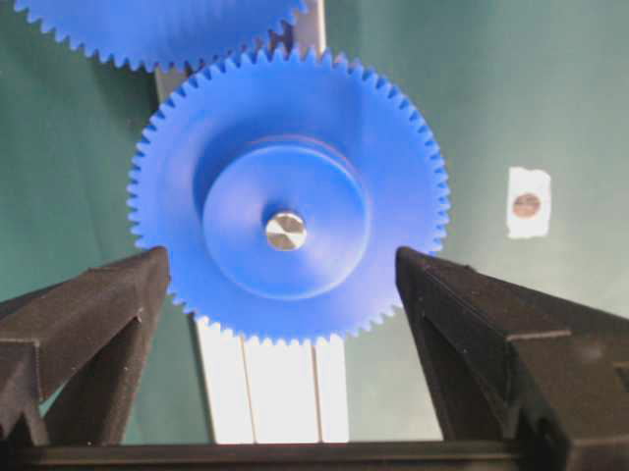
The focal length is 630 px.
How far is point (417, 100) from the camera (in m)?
0.250
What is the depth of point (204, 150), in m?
0.188
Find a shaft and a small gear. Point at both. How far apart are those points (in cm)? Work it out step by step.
Shaft: pixel (287, 232), depth ≈ 18.4 cm
Small gear: pixel (289, 194), depth ≈ 18.4 cm
Gap in the image plane ≈ 1.1 cm
Depth gap = 18.4 − 18.4 = 0.0 cm
Distance = √(gap in the image plane² + depth gap²) = √(1.1² + 0.0²) = 1.1 cm
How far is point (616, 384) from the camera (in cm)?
8.7
